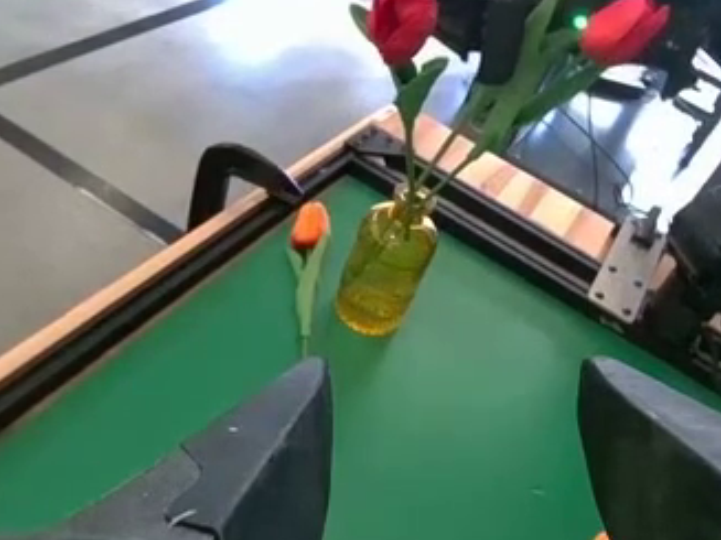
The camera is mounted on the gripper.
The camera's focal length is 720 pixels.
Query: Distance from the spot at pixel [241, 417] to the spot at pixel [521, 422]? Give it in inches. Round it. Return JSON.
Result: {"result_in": 21}
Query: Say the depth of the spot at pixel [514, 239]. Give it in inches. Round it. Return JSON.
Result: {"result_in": 30}
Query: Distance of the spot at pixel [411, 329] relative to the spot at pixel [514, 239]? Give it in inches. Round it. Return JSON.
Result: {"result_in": 8}
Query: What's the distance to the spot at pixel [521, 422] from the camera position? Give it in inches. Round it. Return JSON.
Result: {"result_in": 23}
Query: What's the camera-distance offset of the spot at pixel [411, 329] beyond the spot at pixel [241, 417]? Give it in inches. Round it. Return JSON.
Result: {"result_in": 21}
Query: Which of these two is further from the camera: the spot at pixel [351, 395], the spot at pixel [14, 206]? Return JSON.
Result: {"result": "spot at pixel [14, 206]"}
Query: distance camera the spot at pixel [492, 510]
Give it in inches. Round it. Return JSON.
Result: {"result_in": 20}
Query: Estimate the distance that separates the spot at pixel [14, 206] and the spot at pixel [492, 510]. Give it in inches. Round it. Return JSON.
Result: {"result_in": 63}
